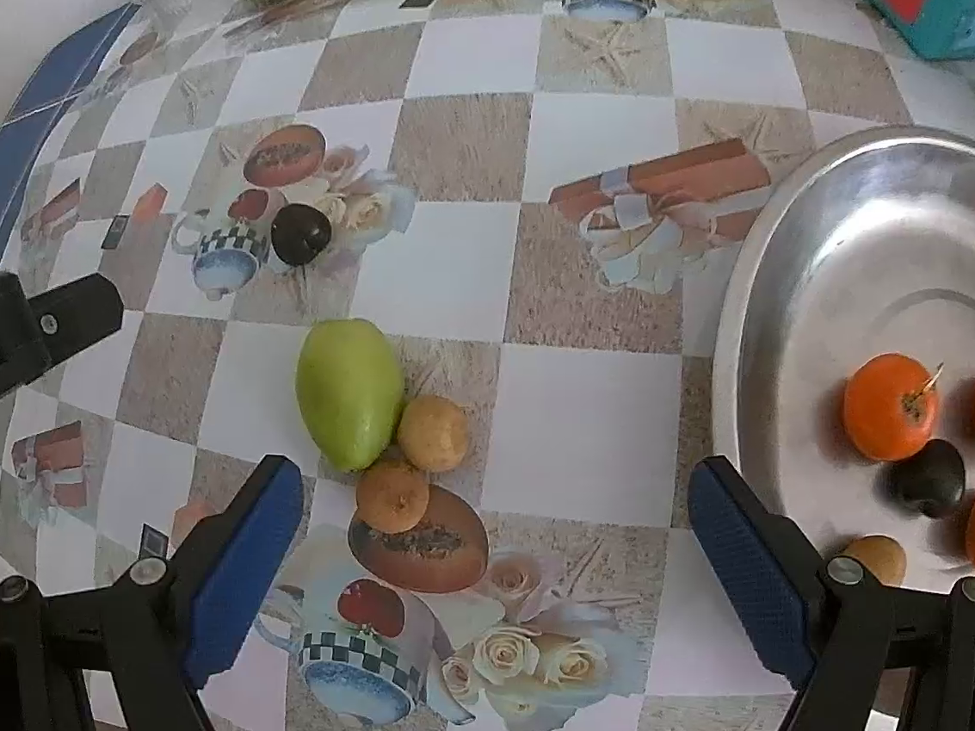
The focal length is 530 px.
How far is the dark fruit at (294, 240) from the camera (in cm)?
22.7
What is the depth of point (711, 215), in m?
0.195
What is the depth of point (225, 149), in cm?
27.0
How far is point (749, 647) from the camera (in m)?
0.138
